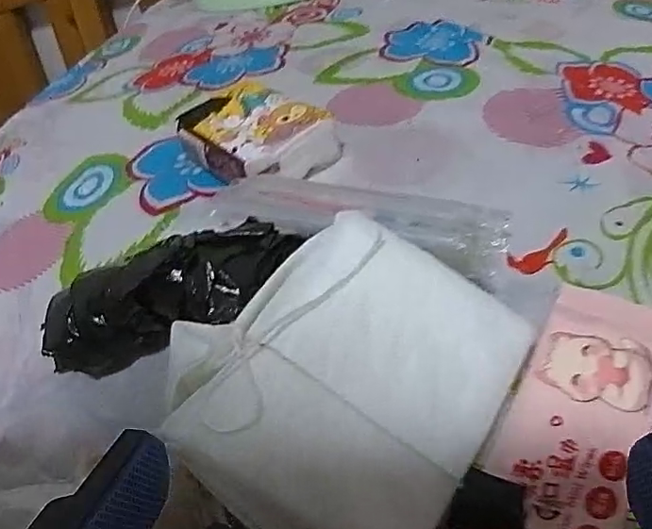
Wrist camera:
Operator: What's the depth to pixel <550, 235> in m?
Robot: approx. 0.208 metres
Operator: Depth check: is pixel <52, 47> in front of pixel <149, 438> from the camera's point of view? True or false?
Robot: false
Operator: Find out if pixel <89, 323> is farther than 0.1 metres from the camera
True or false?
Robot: true
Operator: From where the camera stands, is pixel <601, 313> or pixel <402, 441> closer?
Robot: pixel <402, 441>
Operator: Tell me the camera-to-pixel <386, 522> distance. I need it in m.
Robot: approx. 0.124 metres
